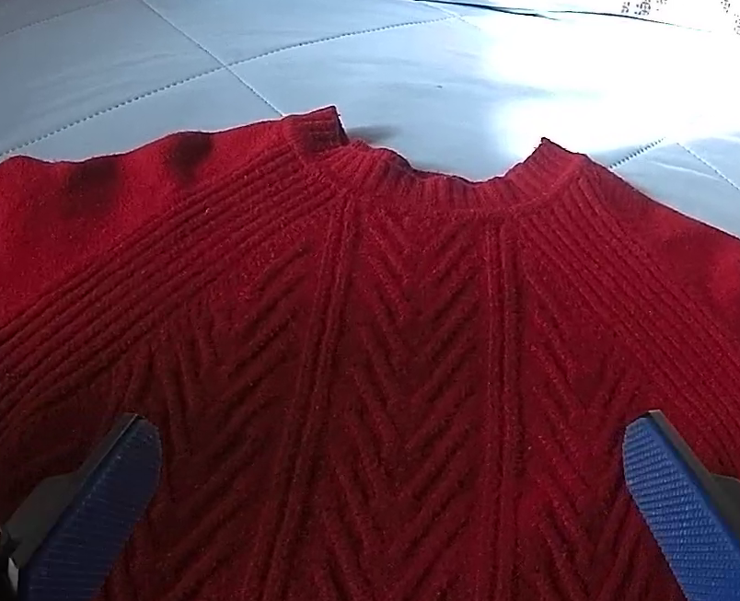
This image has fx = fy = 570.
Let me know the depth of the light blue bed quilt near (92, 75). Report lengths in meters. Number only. 0.406
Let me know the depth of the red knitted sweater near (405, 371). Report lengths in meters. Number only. 0.240
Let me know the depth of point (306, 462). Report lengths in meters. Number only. 0.208
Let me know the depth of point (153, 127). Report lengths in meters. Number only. 0.360
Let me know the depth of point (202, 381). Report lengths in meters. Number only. 0.229
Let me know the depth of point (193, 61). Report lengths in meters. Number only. 0.421
